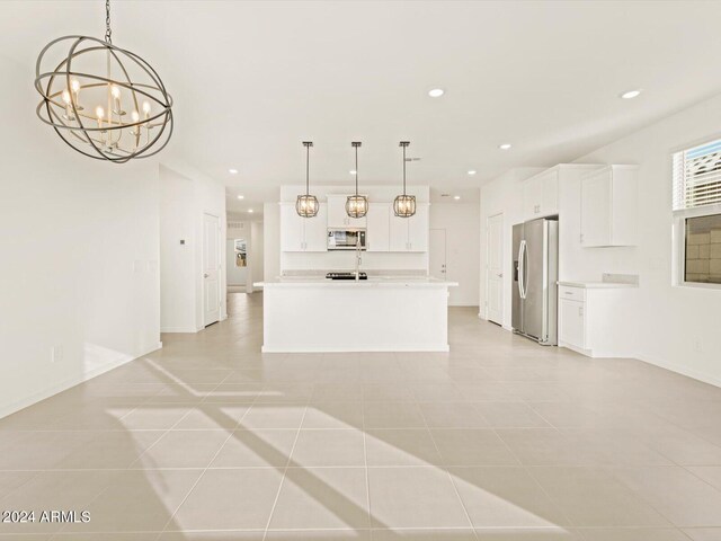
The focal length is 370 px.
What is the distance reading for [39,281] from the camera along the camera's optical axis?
3230 mm

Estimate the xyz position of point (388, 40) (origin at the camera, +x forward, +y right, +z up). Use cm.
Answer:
(269, 20, 166)

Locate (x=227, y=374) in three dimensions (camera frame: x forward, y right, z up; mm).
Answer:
(3994, -1431, -1117)

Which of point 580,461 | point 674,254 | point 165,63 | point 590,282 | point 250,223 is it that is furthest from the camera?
point 250,223

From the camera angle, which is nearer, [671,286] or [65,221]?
[65,221]

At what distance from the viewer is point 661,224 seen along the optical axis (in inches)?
169

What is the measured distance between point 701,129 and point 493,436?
384 centimetres

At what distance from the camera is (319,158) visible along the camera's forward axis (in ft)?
18.8

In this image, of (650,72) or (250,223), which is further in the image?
(250,223)

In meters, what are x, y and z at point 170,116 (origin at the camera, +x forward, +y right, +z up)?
(1.82, -0.93, 0.75)

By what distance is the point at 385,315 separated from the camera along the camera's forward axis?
199 inches

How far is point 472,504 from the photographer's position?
188cm

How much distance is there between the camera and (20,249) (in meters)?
3.05

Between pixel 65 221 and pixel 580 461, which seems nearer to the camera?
pixel 580 461

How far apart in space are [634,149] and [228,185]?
695 centimetres

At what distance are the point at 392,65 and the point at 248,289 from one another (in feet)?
36.4

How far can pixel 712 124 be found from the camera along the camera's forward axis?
3.69 metres

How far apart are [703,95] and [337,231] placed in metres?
5.48

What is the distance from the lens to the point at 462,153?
18.2 feet

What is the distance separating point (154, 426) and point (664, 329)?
523cm

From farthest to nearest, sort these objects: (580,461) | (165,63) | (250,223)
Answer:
(250,223)
(165,63)
(580,461)

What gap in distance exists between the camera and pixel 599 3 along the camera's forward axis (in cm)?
233

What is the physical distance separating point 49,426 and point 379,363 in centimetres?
303
